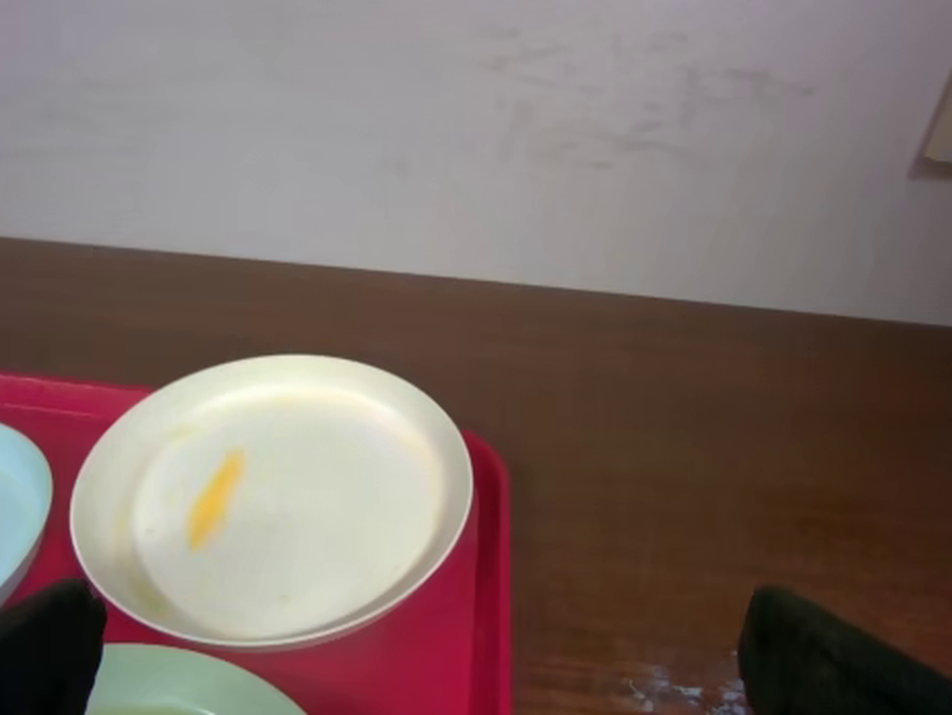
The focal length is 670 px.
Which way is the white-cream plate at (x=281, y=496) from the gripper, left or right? left
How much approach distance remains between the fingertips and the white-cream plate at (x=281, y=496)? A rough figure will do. 8in
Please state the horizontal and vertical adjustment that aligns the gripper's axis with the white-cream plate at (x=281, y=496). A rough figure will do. left: 3in and down: 5in
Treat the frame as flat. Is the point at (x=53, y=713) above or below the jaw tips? below
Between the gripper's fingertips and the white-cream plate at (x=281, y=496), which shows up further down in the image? the gripper's fingertips
